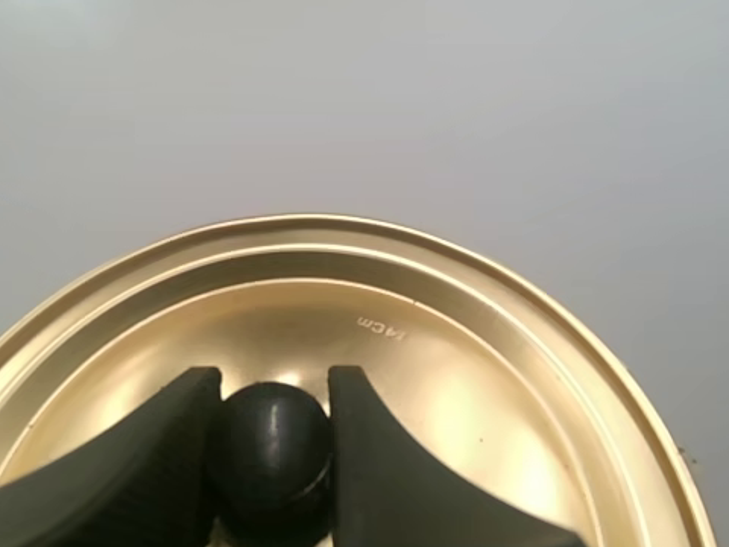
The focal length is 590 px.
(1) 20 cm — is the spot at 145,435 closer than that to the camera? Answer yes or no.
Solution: Yes.
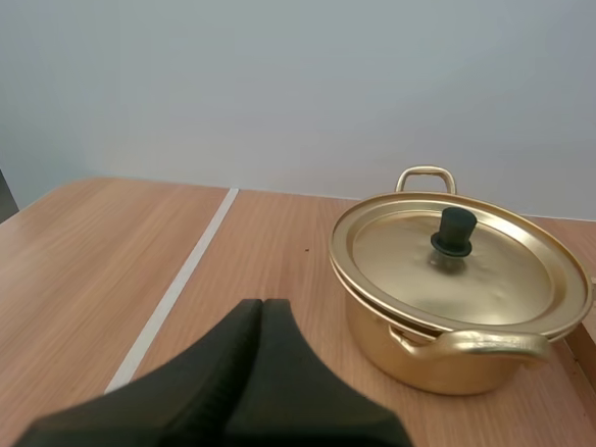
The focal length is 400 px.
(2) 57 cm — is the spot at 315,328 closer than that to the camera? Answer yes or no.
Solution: Yes.
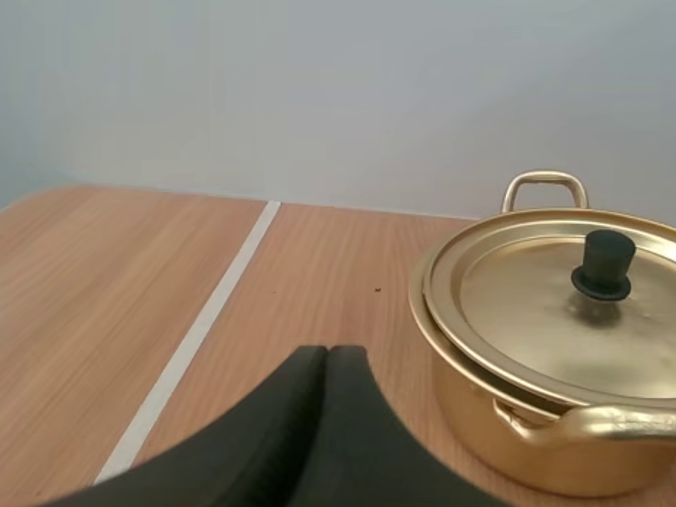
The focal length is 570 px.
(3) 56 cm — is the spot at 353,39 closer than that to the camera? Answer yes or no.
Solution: Yes.
